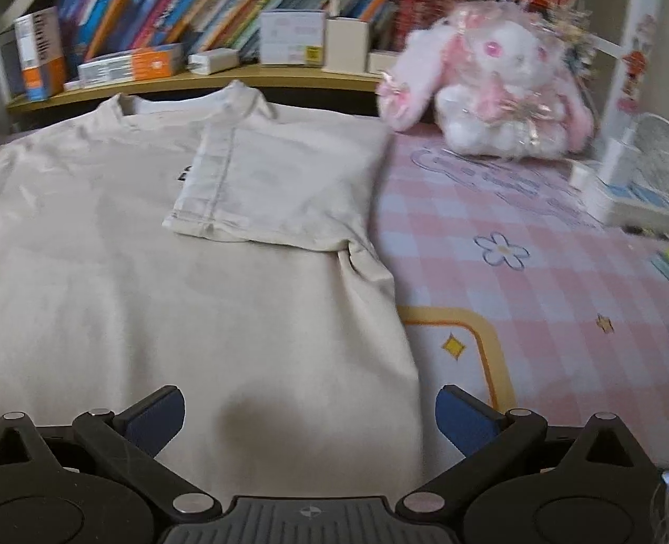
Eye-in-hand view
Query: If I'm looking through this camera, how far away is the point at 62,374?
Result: The point at 62,374 sits 0.163 m from the camera.
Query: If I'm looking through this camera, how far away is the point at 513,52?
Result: The point at 513,52 sits 0.318 m from the camera.
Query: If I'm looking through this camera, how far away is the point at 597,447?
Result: The point at 597,447 sits 0.066 m from the camera.
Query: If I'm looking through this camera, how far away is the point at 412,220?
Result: The point at 412,220 sits 0.285 m from the camera.
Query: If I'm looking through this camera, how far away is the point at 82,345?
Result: The point at 82,345 sits 0.178 m from the camera.
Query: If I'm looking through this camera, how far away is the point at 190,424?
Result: The point at 190,424 sits 0.155 m from the camera.
